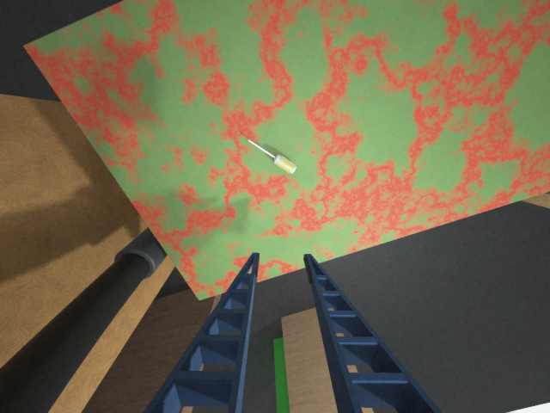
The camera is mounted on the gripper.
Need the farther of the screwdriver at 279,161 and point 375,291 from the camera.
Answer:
point 375,291
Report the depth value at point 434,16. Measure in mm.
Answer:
317mm
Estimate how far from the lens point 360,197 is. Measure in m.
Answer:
0.433m
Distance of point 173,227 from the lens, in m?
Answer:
0.435m
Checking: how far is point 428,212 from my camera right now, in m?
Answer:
0.458m
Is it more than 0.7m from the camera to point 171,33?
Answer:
nope
